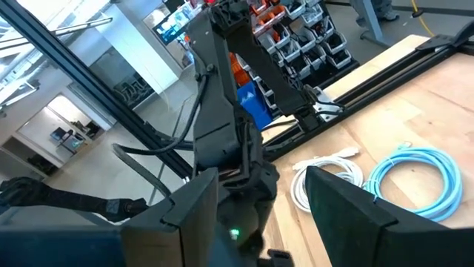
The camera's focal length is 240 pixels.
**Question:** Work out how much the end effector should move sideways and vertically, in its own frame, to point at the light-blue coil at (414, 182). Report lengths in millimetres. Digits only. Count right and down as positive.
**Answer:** [290, 160]

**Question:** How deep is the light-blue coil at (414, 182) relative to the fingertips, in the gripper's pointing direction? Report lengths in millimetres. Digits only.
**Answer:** 254

